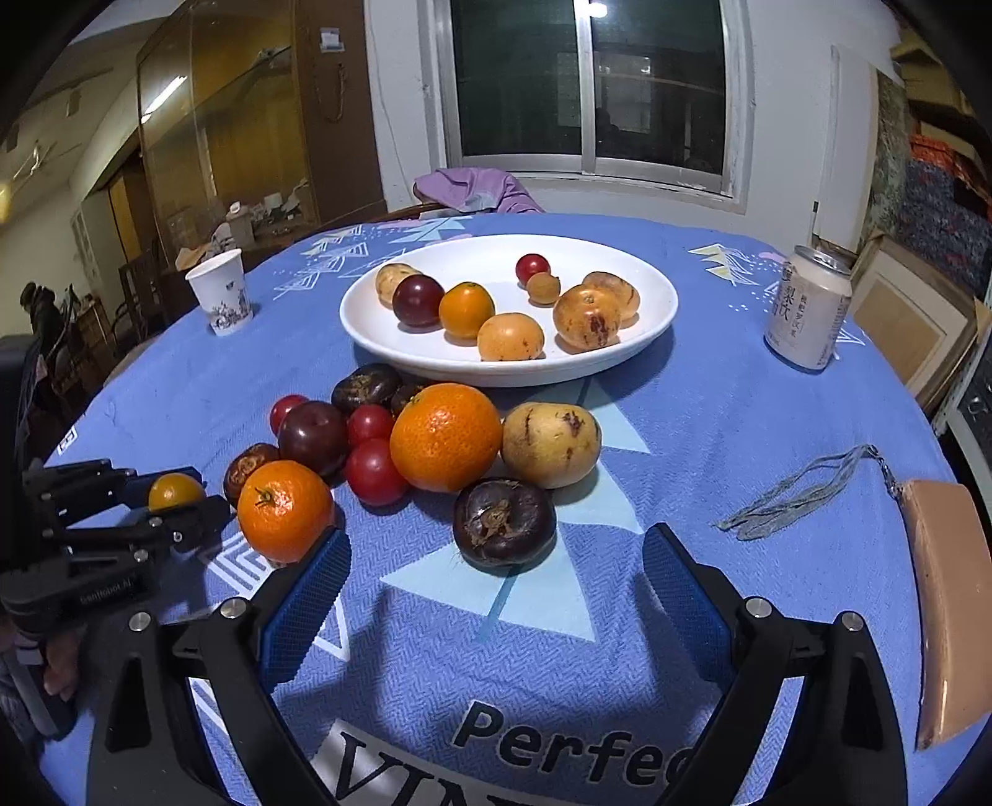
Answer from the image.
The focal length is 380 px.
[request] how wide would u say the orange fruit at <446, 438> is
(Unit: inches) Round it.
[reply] roughly 2 inches
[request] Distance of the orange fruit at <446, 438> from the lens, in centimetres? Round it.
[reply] roughly 14 centimetres
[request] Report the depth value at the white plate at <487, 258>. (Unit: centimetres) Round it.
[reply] roughly 36 centimetres
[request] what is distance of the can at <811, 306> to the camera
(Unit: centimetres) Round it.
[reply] roughly 20 centimetres
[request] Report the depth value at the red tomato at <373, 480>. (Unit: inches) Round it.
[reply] roughly 6 inches
